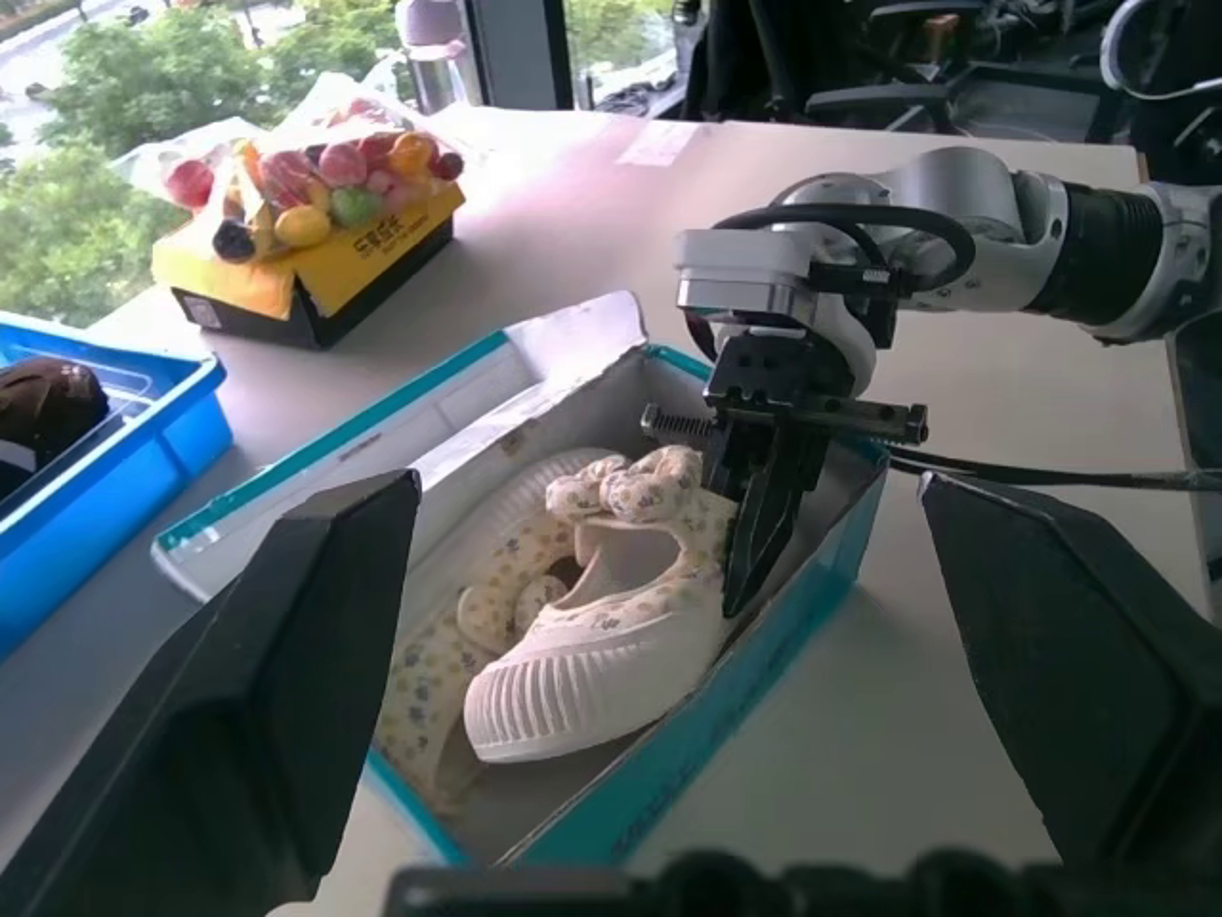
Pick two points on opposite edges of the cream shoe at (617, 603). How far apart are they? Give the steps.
Physical size ≈ 10.7 cm
Endpoints: (558, 755), (680, 446)
Size in pixels = sqrt((680 - 558)^2 + (755 - 446)^2) = 332 px
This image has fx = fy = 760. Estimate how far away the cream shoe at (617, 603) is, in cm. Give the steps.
Distance from the camera = focal length * physical size / size in pixels = 760 * 10.7 / 332 = 24.5 cm
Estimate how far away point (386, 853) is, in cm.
27.2
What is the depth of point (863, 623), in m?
0.318
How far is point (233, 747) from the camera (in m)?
0.061
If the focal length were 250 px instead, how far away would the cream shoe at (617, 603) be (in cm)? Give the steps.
Distance from the camera = focal length * physical size / size in pixels = 250 * 10.7 / 332 = 8.1 cm
